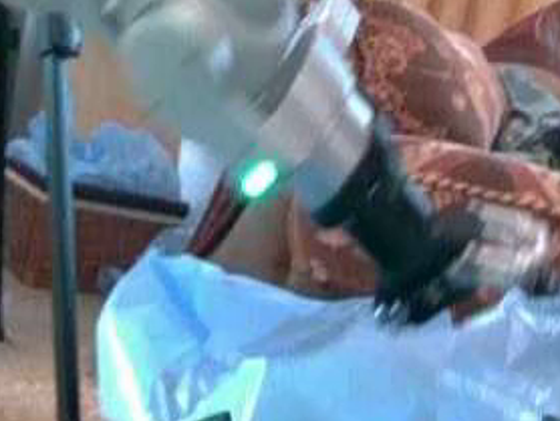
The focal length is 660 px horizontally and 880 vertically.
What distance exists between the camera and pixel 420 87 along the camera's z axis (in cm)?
114.3

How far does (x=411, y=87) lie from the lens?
3.735 ft

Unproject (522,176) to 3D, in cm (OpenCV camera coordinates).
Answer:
(35.1, -3.7, 91.3)

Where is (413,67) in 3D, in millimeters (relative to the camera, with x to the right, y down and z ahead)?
(241, -191, 1153)

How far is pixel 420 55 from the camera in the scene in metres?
1.166

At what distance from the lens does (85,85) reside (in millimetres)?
2690

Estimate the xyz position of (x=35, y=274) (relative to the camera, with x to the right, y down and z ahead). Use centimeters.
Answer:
(-58.9, 11.9, 166.3)

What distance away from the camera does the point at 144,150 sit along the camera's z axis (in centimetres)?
186.6

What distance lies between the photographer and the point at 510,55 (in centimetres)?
183.1

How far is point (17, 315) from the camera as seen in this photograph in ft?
4.772

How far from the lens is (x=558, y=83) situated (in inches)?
67.49

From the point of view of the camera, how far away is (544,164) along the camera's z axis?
130.6 centimetres
